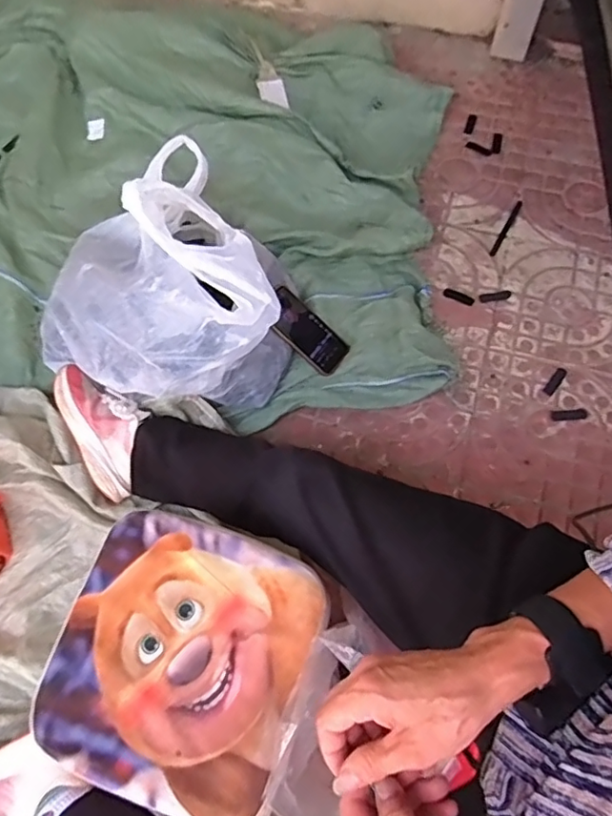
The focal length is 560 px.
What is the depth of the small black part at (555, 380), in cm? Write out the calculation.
Endpoints: (564, 368), (545, 395)
True size ≈ 5.4 cm
Size in pixels = sqrt((564 - 545)^2 + (395 - 368)^2) = 33 px
Distance from the camera = focal length * true size / size in pixels = 560 * 5.4 / 33 = 91.6 cm
